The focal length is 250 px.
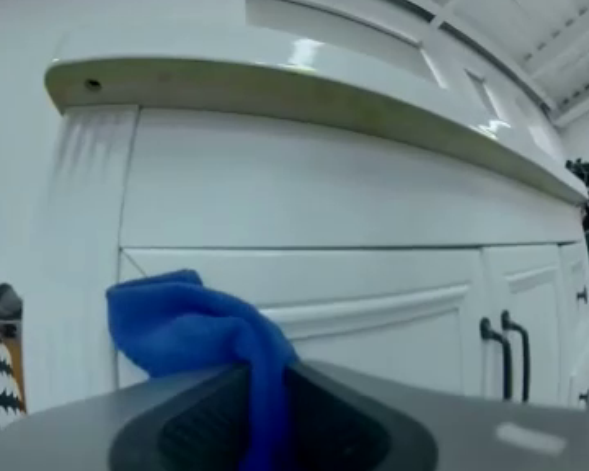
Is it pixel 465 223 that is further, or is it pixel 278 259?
pixel 465 223

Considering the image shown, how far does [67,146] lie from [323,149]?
0.16 meters

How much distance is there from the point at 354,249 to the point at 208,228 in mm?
90

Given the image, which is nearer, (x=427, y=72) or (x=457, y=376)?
(x=457, y=376)

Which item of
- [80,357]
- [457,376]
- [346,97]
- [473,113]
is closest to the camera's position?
[80,357]

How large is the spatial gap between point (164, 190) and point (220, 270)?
0.05 m

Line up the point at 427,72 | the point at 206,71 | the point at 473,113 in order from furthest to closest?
the point at 427,72 → the point at 473,113 → the point at 206,71

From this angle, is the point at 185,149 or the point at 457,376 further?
the point at 457,376

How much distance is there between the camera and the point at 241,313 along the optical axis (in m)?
0.11

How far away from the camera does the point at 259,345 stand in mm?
102

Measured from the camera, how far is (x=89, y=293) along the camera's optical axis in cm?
9.4

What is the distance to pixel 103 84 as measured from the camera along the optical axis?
0.10m

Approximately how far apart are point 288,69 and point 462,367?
0.26 meters

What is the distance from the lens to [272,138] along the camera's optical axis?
15.4 centimetres

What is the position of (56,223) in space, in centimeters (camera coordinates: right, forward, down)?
(-12.3, 9.3, -0.7)

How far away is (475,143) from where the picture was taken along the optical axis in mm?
213

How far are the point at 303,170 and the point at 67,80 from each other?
154 mm

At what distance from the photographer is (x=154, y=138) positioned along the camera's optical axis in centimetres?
12.5

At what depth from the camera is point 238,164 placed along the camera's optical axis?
141mm

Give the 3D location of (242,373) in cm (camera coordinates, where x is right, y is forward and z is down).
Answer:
(-2.0, 9.2, 5.8)

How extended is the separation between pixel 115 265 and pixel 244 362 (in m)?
0.08

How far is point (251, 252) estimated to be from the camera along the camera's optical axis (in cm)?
13.1

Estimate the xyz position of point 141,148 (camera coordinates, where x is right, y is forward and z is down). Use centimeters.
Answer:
(-8.7, 12.1, -5.1)
